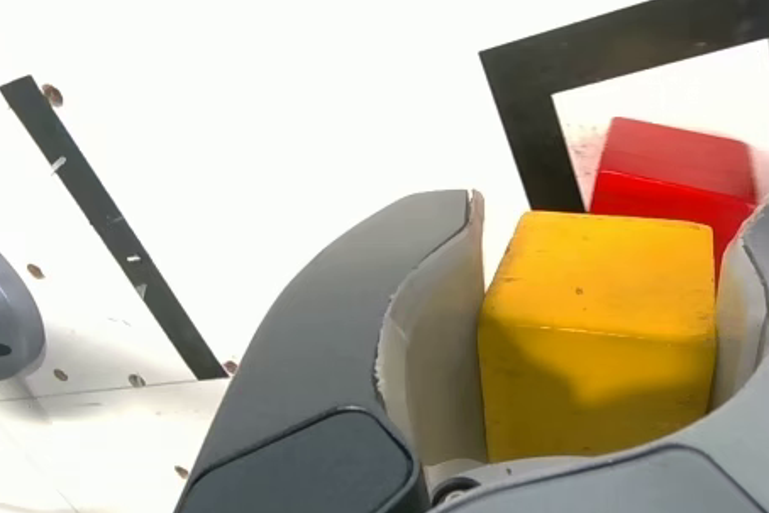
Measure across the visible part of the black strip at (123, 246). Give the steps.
Physical size ≈ 14.9 cm
Edges: (14, 82), (211, 378)
Apparent size = √((211 − 14)² + (378 − 82)²) = 356 px
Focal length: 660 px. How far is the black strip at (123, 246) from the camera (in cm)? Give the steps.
Distance from the camera = focal length × physical size ÷ apparent size = 660 × 14.9 ÷ 356 = 27.6 cm
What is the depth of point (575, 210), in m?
0.218
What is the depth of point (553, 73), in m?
0.196
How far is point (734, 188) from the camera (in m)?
0.165
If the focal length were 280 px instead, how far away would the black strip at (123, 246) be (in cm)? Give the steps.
Distance from the camera = focal length × physical size ÷ apparent size = 280 × 14.9 ÷ 356 = 11.7 cm
